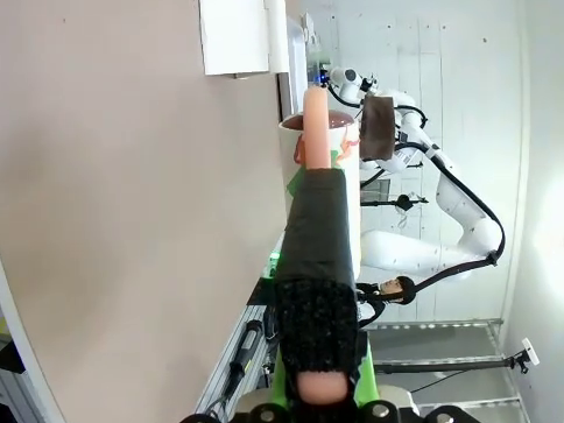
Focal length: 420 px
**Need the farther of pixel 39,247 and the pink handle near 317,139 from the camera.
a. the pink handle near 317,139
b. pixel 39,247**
b

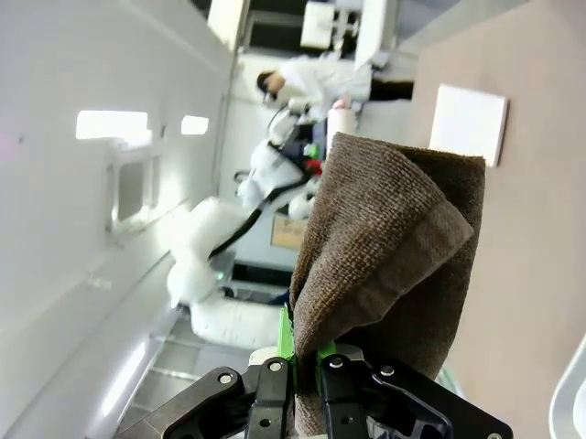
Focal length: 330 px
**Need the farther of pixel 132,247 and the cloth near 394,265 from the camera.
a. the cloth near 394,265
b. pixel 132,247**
b

